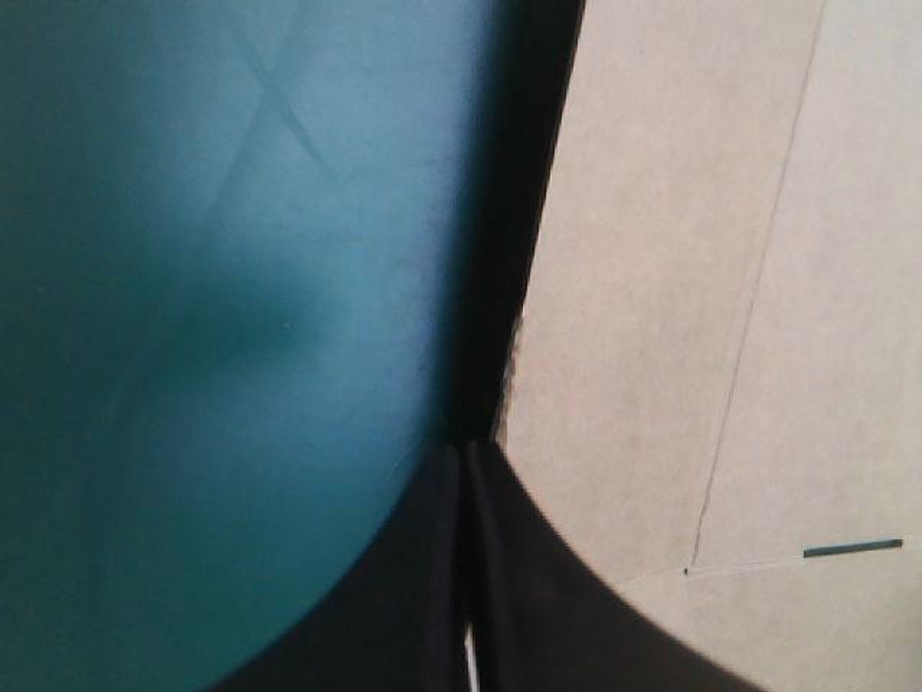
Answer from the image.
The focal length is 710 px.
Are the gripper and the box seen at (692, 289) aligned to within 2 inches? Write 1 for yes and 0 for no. 0
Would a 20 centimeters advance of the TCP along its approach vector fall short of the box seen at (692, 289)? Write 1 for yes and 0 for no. 0
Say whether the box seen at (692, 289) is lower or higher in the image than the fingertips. higher
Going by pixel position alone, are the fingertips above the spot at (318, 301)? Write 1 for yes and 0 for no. 0
